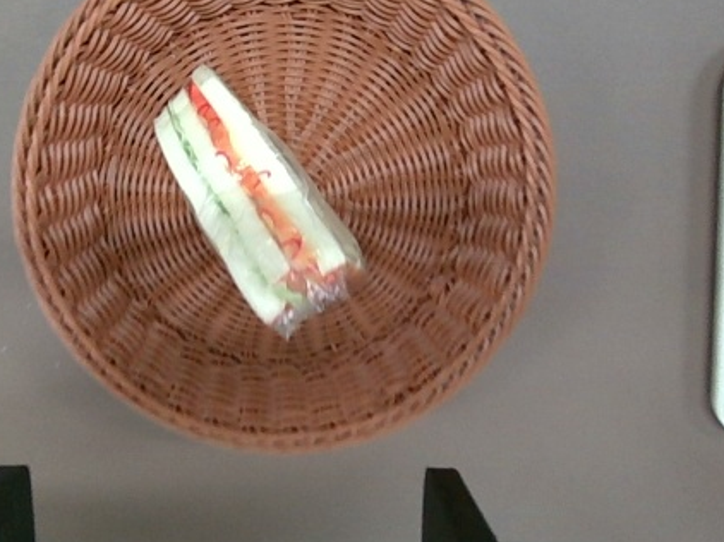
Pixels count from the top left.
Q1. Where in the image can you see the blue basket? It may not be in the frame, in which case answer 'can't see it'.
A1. can't see it

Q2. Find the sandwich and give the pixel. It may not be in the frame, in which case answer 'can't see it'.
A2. (253,223)

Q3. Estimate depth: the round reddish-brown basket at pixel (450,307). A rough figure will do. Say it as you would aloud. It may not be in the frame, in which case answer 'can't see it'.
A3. Three hundred ninety-nine millimetres.

